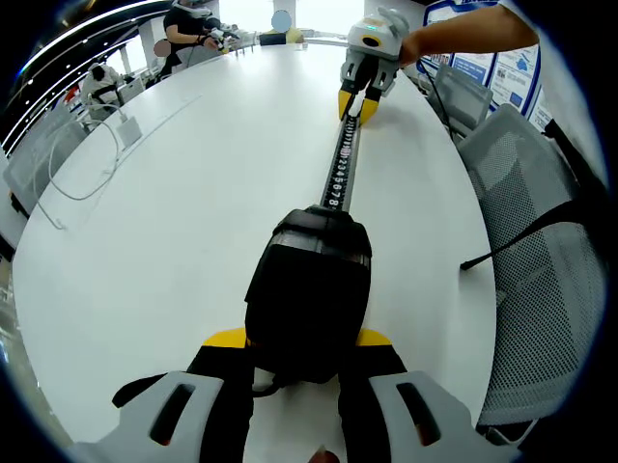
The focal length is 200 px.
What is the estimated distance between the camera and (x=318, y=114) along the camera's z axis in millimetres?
304

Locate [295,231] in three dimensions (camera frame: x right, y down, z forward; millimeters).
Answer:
(-3, -2, 72)

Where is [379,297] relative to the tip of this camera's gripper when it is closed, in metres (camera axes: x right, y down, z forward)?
(0.058, -0.007, 0.040)

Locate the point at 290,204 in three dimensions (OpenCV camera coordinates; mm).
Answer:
(-14, -30, 199)

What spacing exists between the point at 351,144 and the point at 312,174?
7.3 cm

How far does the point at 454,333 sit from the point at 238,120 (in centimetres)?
40.9

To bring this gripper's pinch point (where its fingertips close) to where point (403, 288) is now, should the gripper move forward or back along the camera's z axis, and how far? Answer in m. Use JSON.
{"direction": "forward", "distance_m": 0.043}

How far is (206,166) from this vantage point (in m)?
0.23

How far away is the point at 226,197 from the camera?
202 millimetres

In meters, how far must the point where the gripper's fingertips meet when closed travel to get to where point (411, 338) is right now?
0.09

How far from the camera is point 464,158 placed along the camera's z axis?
27.6 cm

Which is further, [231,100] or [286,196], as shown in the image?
[231,100]

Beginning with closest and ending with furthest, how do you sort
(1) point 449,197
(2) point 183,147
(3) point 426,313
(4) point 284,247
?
(4) point 284,247 < (3) point 426,313 < (1) point 449,197 < (2) point 183,147

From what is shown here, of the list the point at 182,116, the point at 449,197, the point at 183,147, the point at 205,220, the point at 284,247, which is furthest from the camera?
the point at 182,116

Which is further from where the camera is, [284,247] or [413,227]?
[413,227]

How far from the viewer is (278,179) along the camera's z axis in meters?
0.22

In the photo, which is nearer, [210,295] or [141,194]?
[210,295]

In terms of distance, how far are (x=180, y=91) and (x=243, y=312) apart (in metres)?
0.70

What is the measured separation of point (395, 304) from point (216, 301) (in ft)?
0.48

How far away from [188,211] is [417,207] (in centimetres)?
24.9

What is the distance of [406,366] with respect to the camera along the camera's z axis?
0.13 m

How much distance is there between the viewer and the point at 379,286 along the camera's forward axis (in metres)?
0.16

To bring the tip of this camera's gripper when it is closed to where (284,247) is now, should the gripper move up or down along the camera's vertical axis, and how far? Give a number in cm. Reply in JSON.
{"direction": "up", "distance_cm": 5.5}

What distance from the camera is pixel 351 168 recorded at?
21.8 cm

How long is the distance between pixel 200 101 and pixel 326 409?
0.57m

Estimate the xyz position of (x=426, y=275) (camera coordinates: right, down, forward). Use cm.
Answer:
(11.3, 3.7, 16.5)

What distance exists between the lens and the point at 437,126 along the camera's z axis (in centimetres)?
32.8
